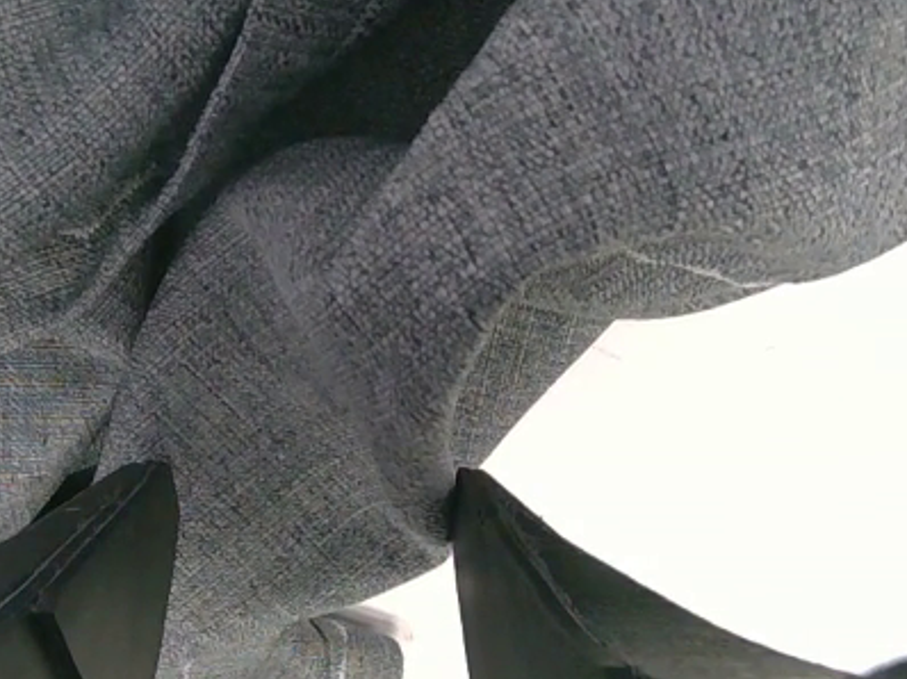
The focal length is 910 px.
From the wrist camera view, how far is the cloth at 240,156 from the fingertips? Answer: ~51 millimeters.
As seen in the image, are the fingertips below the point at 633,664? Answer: No.
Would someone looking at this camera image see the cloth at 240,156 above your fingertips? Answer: Yes.
